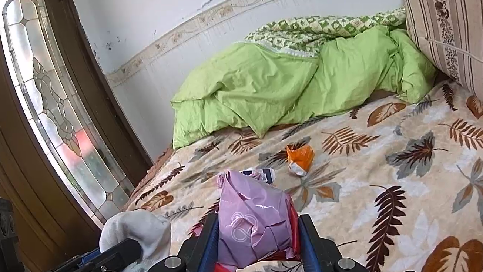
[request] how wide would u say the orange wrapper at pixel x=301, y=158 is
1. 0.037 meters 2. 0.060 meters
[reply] 2. 0.060 meters
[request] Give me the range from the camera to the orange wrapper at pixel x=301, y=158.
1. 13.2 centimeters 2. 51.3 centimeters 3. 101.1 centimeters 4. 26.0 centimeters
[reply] 2. 51.3 centimeters
